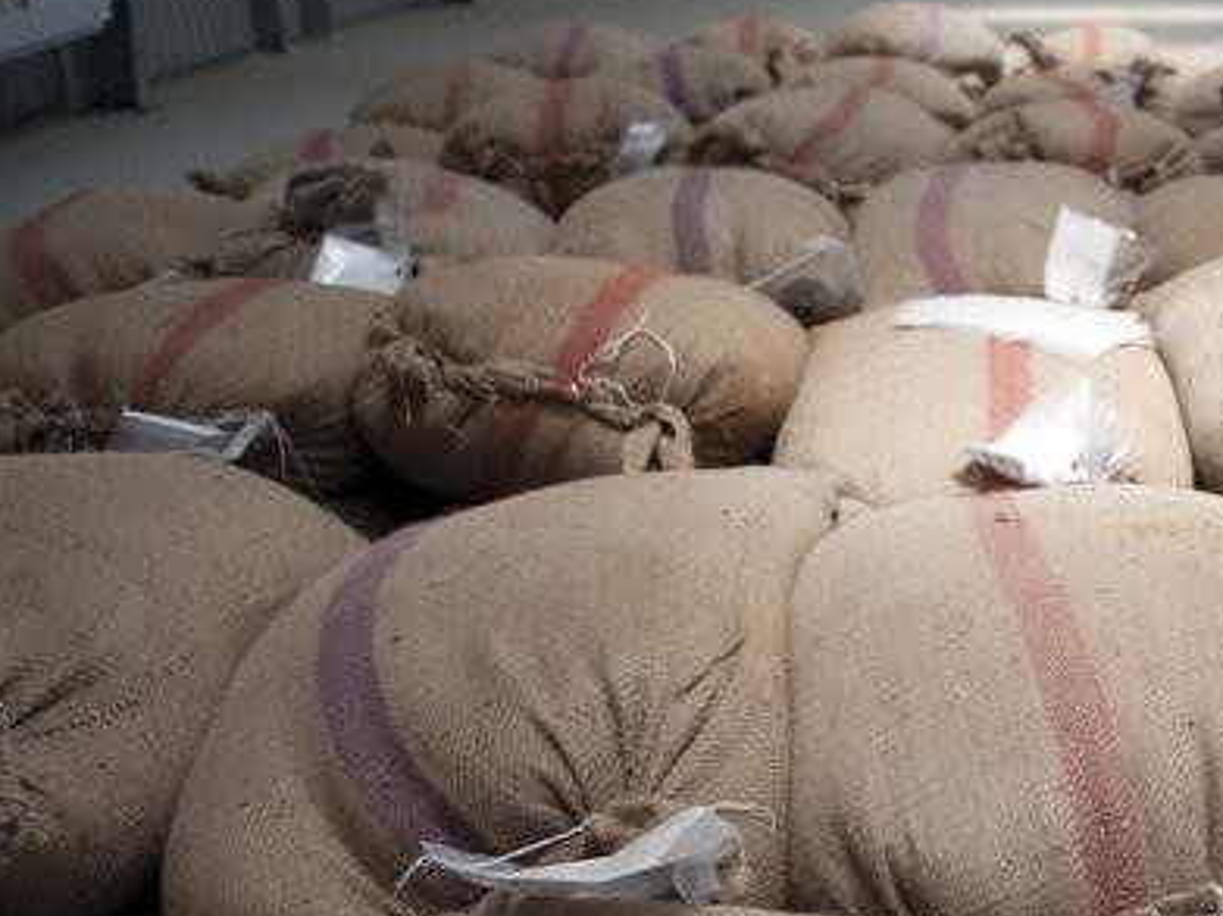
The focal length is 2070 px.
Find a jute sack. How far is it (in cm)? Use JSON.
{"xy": [498, 714], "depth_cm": 171.3}
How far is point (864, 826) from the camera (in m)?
1.710
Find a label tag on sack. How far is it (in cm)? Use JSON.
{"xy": [617, 873], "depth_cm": 146.2}
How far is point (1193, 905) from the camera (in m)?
1.705
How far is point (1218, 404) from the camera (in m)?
2.502
